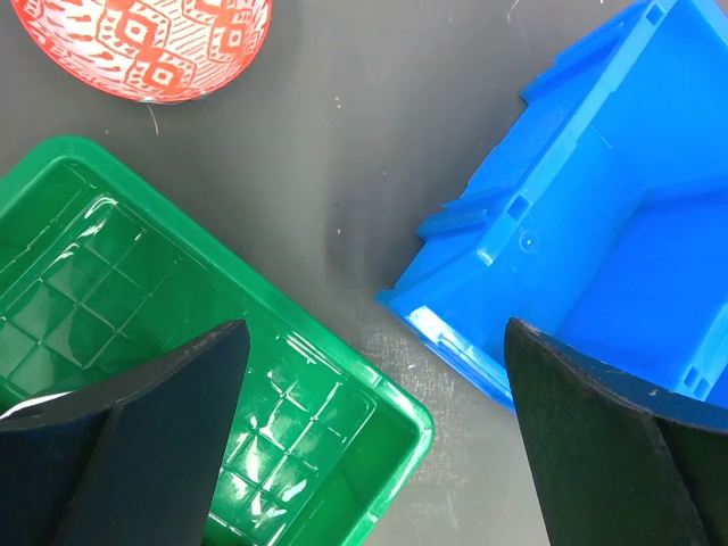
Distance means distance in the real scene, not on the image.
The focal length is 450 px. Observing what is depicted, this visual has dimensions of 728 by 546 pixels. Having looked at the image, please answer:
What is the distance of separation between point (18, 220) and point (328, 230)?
16.5 cm

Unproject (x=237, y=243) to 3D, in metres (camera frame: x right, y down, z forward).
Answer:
(-0.083, -0.019, 0.279)

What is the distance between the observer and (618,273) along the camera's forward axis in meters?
0.334

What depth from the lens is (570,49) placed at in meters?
0.287

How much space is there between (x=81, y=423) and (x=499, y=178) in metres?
0.248

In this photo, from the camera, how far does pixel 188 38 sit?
0.261 meters

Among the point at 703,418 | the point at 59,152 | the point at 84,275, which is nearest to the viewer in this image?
the point at 703,418

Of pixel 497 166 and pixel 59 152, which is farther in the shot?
pixel 497 166

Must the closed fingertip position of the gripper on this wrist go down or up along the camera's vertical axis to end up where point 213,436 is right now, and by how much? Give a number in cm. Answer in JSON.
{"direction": "down", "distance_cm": 2.5}

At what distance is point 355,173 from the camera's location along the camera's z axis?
0.301m

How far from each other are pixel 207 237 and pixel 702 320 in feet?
0.901

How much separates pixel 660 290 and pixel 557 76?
0.157 m

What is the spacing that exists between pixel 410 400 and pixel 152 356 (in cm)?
15.5

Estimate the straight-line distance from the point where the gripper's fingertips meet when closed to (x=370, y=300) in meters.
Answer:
0.155

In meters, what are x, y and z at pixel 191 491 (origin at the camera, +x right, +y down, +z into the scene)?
(-0.043, 0.053, 0.106)

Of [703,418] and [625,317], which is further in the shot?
[625,317]

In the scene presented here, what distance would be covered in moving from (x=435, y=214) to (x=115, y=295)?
20.8cm

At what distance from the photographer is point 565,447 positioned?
0.100 meters

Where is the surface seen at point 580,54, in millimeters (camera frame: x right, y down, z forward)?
(131, -136, 272)

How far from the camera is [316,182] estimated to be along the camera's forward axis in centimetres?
29.3

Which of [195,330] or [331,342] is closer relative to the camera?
[331,342]

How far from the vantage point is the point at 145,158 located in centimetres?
26.5

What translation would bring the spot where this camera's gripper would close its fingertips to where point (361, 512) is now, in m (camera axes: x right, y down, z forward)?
(-0.006, 0.113, 0.096)

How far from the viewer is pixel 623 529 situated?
3.06 inches

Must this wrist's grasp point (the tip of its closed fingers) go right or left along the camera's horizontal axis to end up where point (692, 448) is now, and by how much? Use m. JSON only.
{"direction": "right", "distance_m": 0.043}

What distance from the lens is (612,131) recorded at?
1.117 feet

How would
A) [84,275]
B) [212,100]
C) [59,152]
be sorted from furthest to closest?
[212,100] > [84,275] > [59,152]
